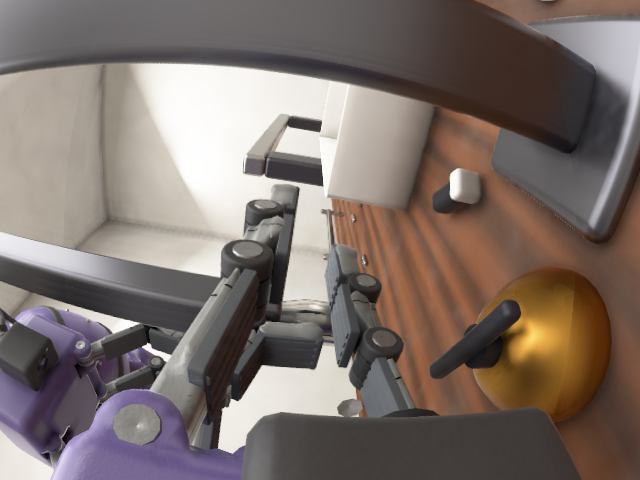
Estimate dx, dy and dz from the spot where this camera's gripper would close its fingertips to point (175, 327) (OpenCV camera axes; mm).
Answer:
(-70, 28, 2)

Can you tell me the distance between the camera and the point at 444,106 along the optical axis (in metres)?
0.102

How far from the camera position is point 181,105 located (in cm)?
200.6

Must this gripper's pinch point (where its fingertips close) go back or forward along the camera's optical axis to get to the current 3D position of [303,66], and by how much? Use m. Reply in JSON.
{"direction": "back", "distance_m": 0.060}

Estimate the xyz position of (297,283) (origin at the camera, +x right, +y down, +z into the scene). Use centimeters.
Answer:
(-15.1, 29.2, 217.5)

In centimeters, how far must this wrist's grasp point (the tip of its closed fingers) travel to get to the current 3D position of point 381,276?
26.1

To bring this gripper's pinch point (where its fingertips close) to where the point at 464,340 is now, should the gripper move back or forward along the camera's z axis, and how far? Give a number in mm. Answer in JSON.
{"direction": "back", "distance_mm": 42}

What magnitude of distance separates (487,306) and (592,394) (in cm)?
6.1

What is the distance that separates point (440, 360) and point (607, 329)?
0.072 m

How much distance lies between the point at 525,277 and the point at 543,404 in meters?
0.054

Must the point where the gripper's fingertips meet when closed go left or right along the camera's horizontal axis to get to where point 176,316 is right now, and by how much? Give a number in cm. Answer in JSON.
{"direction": "left", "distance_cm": 6.7}

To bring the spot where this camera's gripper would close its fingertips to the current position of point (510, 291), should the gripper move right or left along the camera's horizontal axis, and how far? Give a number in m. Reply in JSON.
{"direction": "right", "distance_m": 0.084}

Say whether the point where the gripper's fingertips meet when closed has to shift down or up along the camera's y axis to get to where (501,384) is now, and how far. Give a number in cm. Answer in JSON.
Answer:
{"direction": "down", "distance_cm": 3.7}

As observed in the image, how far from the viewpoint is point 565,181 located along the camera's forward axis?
11.0 cm

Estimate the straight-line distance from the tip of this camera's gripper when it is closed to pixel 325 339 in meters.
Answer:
0.035

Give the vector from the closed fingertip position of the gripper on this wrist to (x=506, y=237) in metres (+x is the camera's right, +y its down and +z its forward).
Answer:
(0.113, -0.019, 0.014)

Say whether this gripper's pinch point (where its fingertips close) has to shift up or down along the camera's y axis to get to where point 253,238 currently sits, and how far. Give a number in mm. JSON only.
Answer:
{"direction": "up", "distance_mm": 18}

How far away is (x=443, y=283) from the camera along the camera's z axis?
9.35 inches

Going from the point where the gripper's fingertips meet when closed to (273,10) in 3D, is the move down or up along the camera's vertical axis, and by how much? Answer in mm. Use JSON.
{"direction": "up", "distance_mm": 88}

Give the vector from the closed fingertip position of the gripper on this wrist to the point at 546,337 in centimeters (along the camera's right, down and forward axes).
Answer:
(8.6, 1.7, -6.0)
